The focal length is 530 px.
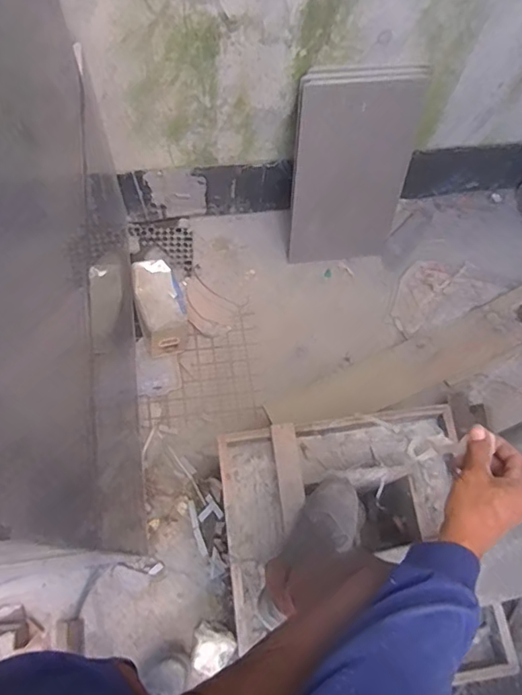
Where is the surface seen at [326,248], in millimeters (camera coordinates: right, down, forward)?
(208, -314, 1691)

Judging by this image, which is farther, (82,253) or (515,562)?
(82,253)

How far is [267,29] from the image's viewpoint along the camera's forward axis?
118.8 centimetres

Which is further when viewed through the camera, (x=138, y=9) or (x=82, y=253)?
(x=82, y=253)

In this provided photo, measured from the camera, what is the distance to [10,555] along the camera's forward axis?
1353 millimetres

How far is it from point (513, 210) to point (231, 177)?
97.9 centimetres

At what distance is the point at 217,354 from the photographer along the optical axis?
1.628 metres

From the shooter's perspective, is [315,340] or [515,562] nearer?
[515,562]

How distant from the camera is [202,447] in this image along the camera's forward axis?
4.915ft

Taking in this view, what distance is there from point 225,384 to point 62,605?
0.711m

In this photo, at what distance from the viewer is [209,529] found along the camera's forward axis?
1.431m

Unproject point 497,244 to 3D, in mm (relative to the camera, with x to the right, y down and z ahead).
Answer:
(799, -347, 1805)

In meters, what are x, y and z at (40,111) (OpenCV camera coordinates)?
(-0.523, -0.561, 1.268)

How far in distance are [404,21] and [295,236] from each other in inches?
24.46

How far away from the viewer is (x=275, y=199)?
5.719 feet

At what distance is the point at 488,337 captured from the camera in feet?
5.473

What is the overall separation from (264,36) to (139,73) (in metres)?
0.298

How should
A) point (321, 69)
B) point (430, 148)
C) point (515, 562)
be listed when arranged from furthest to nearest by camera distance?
point (430, 148) > point (321, 69) > point (515, 562)

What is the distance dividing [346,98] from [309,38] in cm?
16.8

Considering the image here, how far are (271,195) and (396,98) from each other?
509 millimetres

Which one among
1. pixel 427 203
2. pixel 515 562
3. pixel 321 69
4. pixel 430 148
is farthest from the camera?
pixel 427 203

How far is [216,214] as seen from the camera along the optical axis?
177.7 centimetres

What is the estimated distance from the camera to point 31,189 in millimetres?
1458
